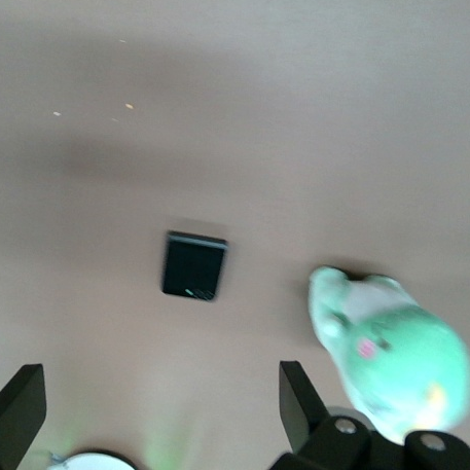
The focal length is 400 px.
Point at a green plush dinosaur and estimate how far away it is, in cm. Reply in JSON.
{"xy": [402, 361], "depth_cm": 32.7}
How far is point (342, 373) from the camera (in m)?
0.39
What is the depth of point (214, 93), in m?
0.41
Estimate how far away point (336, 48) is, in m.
0.38
